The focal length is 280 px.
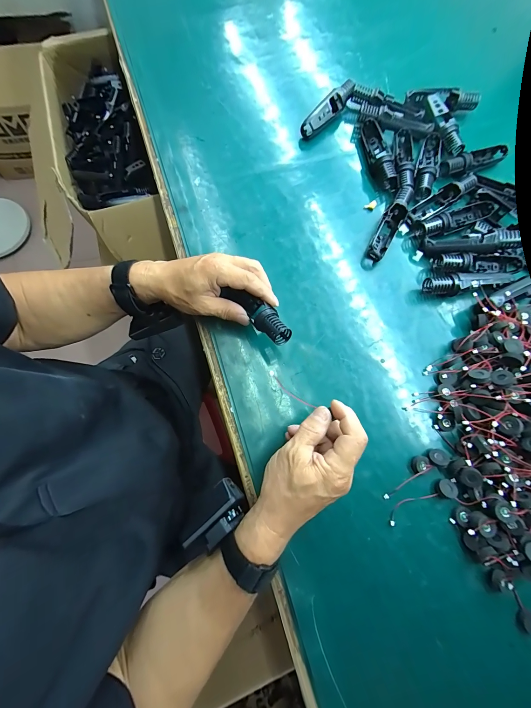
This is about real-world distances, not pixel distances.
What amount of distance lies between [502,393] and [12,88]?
169.4cm

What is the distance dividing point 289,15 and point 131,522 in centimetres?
87.2

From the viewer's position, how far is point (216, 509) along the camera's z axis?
281mm

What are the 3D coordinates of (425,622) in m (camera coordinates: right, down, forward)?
(0.175, 0.295, 0.304)

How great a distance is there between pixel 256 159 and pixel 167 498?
0.51 m

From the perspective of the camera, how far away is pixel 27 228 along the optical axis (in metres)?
1.21

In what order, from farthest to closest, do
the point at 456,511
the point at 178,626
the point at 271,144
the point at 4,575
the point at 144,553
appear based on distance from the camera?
1. the point at 271,144
2. the point at 456,511
3. the point at 144,553
4. the point at 178,626
5. the point at 4,575

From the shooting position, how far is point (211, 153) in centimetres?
44.2

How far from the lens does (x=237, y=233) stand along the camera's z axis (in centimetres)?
40.7

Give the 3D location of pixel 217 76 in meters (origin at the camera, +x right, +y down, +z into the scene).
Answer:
(-0.087, -0.500, 0.499)

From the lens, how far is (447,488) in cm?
32.8

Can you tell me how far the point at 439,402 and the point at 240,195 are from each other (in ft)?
1.34

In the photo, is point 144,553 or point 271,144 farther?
point 271,144

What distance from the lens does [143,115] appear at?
0.45m

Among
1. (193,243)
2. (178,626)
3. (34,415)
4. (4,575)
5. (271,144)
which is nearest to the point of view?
(4,575)

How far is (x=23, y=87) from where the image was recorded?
1.00 m

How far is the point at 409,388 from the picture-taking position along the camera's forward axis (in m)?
0.36

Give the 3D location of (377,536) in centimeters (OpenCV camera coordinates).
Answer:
(13.0, 21.1, 32.0)

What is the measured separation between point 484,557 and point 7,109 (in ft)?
5.92

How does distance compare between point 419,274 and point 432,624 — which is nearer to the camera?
point 432,624

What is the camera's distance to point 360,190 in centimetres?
44.3

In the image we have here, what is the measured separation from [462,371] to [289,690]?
1.22 meters

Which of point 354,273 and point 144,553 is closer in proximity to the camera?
point 144,553
